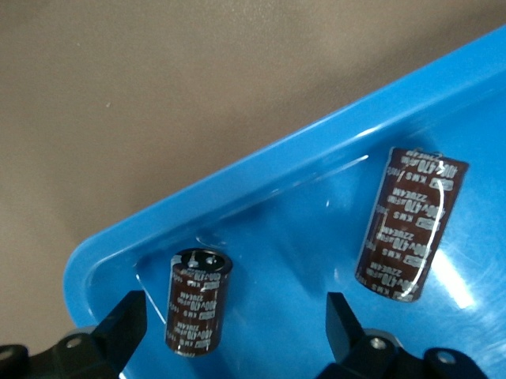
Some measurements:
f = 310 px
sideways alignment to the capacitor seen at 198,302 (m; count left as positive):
+0.016
